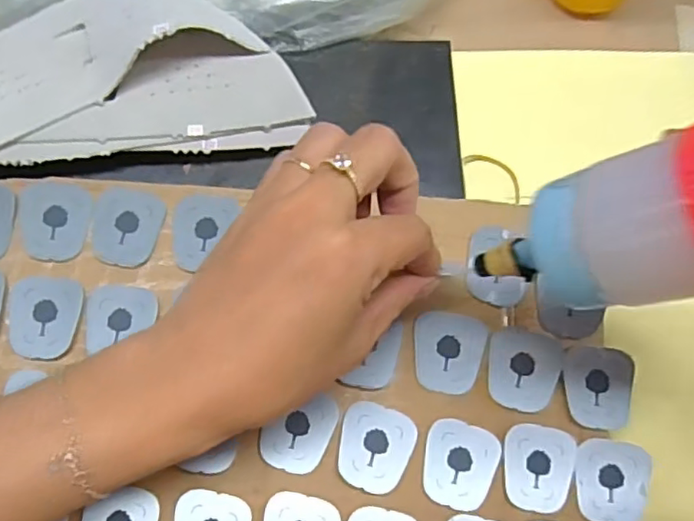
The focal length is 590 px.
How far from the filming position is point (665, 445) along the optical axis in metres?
0.33

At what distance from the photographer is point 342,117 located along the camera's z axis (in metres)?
0.32

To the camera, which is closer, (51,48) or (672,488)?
(51,48)

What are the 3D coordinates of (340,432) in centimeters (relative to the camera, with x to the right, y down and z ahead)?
(-0.4, 8.0, 27.4)

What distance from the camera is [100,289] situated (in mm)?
269

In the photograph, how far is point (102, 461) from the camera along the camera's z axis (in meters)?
0.19

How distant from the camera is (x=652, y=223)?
19.3cm

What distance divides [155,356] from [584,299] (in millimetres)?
142

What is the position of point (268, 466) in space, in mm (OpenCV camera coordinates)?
(-37, 95, 267)

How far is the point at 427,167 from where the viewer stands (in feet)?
1.07

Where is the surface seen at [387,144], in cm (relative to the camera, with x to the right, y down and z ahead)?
(1.3, -4.0, 21.7)

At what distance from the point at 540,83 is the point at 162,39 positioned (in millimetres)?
254

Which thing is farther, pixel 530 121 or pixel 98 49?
pixel 530 121

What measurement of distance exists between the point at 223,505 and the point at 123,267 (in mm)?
121

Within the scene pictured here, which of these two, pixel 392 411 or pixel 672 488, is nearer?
pixel 392 411

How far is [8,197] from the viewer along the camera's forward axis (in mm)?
270

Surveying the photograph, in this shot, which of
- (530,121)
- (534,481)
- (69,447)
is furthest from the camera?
(530,121)

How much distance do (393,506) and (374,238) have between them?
14.0cm

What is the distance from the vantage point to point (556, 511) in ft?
0.94

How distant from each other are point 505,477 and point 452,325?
0.07 meters

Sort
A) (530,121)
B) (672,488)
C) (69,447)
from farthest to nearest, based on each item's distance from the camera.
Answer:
(530,121) > (672,488) > (69,447)

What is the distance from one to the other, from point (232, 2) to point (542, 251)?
0.683ft

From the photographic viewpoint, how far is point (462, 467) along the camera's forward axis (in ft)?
0.92
